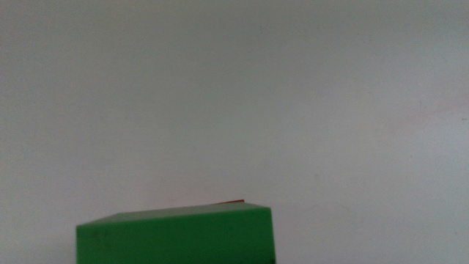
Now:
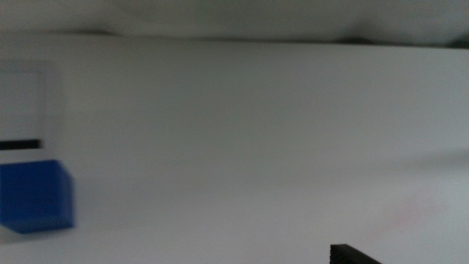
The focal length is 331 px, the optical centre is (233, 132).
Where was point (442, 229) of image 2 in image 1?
out of view
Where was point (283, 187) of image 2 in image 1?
[267, 46]
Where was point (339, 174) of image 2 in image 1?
[381, 25]
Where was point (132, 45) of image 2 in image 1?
out of view
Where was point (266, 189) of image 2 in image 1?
[233, 49]
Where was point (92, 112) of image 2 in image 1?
out of view
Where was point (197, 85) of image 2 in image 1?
out of view
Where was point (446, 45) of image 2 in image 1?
out of view
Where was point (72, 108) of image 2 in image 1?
out of view
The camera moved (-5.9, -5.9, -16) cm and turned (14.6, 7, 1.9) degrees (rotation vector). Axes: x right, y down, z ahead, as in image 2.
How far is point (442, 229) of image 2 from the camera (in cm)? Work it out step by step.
Match in image 1: out of view, so can't triangulate
Depth by eye ≈ 35.7 cm
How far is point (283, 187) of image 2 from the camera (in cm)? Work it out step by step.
Match in image 1: (267, 46)
Lens distortion: small
With the camera's turn undone = (267, 46) rotated by (-14.6, -7, -1.9) degrees = (224, 132)
Parallax in x = 224 - 283 = -59 px
Pixels from centre = 224 - 233 = -9 px
Depth = (focal length × move right - pixels from centre × move ahead) / parallax = (331 × (-5.9) - (-9) × (-16)) / (-59) = (-1952.9 - 144) / (-59) = -2096.9 / (-59) = 35.5 cm
